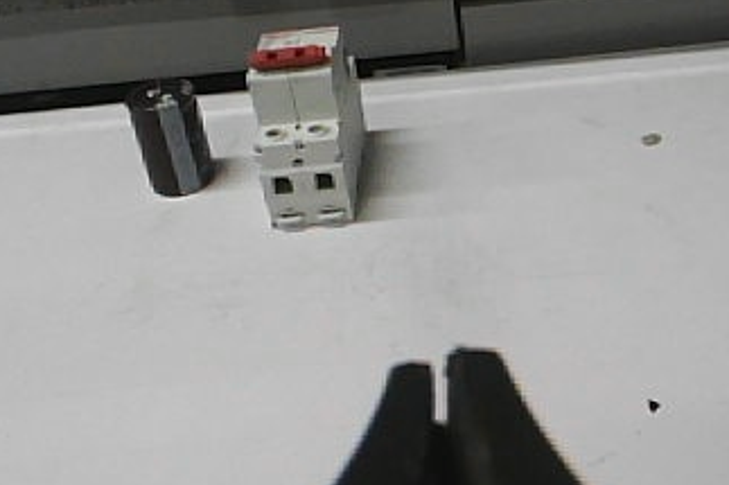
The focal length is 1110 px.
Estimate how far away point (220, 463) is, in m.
0.358
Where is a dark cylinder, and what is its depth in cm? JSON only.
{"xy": [163, 104], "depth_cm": 48.6}
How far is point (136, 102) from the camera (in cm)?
49.1
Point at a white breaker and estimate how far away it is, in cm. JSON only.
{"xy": [303, 89], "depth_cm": 45.4}
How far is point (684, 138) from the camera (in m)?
0.496
